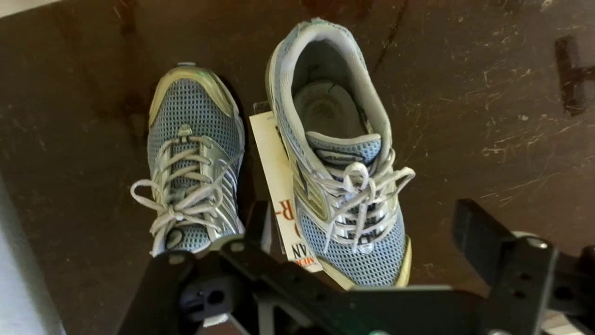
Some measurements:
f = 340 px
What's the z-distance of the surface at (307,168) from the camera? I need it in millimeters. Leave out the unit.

259

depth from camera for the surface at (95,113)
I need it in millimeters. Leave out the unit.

391

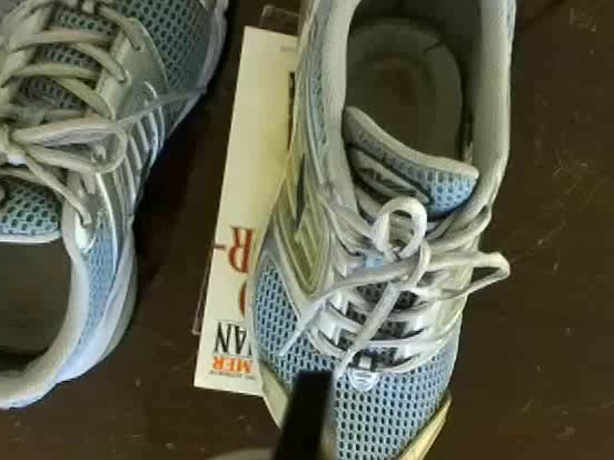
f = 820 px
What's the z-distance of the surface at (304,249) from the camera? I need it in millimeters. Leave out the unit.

341

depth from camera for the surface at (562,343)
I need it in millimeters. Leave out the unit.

459

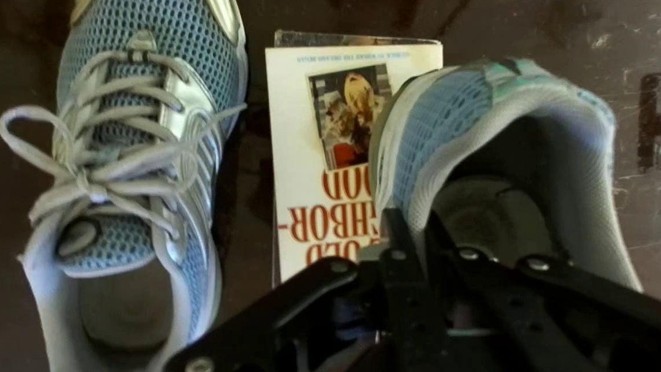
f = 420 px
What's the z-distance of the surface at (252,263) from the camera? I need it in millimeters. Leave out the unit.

306

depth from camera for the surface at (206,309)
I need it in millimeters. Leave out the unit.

247

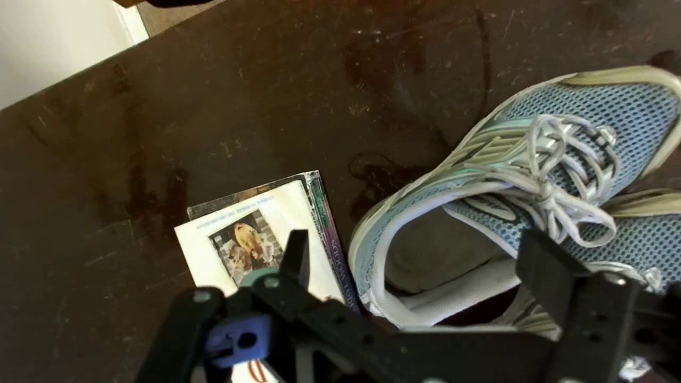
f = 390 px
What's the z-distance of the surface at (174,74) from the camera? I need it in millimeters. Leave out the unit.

352

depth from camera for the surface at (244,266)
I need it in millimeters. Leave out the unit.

303

